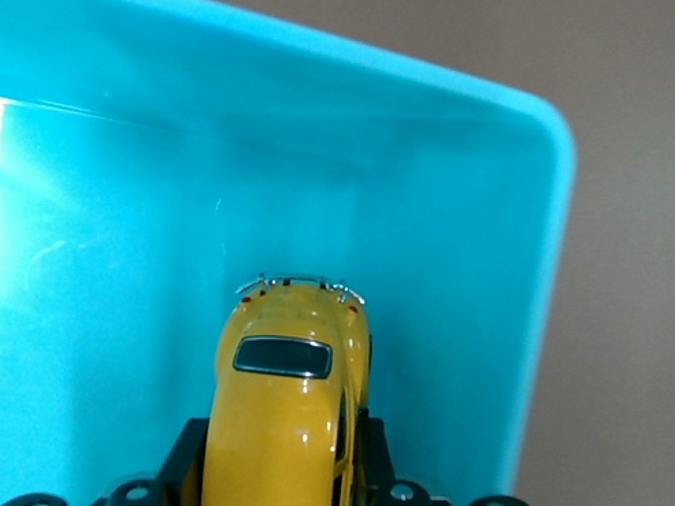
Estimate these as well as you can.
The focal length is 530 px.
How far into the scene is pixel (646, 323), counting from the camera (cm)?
Pixel (646, 323) sits about 26.5 centimetres away.
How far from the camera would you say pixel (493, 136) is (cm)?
Estimated at 13.5 centimetres.
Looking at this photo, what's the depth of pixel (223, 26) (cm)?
About 9.4 centimetres.
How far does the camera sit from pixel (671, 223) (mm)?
About 265 millimetres from the camera.
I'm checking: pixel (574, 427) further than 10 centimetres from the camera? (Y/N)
Y
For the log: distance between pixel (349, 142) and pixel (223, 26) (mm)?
Close to 79 millimetres.
